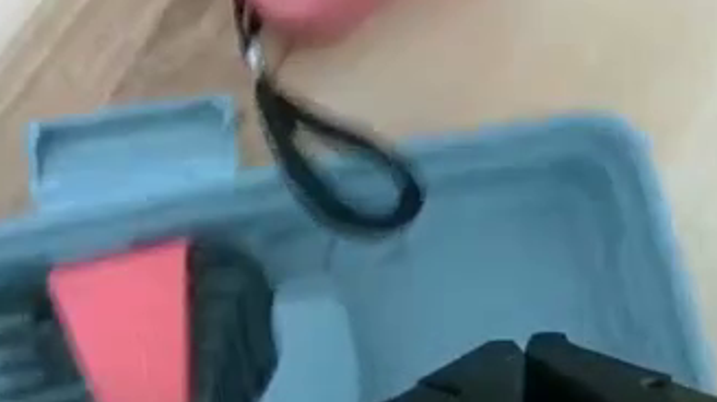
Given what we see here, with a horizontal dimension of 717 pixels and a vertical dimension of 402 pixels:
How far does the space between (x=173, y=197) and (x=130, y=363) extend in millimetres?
34

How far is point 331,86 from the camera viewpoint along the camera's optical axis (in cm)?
17.8

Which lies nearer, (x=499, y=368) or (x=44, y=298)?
(x=499, y=368)

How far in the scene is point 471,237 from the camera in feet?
0.497

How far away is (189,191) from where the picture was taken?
0.148m

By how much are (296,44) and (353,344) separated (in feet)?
0.261

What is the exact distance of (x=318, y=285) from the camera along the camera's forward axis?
0.149 m

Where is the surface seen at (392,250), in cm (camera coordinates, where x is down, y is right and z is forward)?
(1.1, 0.8, 15.3)

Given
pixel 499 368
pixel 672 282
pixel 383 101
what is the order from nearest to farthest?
pixel 499 368 → pixel 672 282 → pixel 383 101

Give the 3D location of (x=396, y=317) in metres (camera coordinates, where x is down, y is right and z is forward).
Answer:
(0.025, 0.008, 0.148)

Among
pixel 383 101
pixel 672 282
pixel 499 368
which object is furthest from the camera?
pixel 383 101

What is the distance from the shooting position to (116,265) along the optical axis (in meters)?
0.149

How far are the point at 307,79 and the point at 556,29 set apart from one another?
6.4 centimetres

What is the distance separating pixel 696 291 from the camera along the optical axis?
0.155 meters

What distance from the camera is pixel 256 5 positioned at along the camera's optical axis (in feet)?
0.569

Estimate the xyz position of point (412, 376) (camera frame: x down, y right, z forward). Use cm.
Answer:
(3.7, 1.1, 14.5)

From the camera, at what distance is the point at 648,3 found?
0.575 ft

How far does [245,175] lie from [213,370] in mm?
40

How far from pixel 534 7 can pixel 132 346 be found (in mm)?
123

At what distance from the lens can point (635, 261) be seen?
0.456 feet

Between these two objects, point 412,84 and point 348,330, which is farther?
point 412,84

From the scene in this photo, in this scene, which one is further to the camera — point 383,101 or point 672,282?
point 383,101
